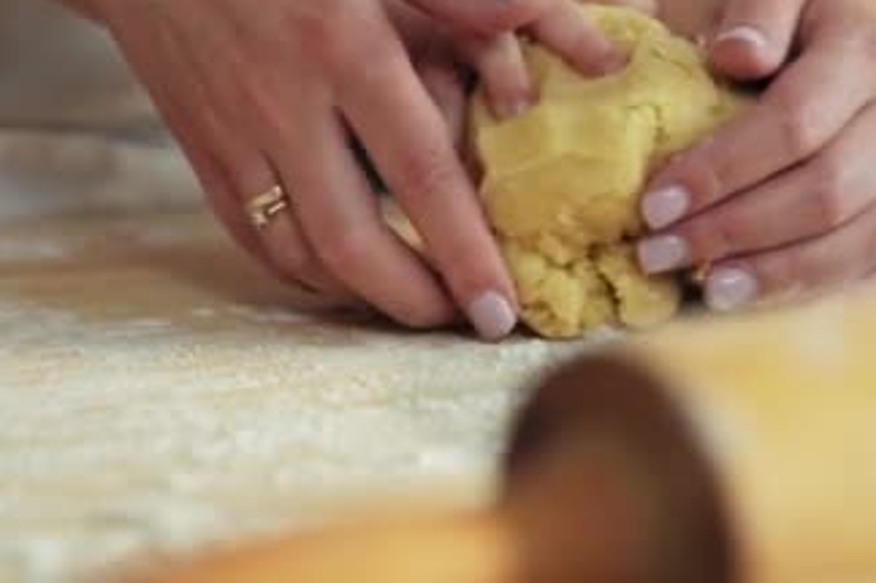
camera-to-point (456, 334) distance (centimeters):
88.1
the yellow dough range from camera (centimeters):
86.5
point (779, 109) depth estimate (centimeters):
88.0
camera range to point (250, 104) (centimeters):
87.5
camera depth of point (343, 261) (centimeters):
87.0
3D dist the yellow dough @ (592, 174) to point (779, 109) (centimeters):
6.2
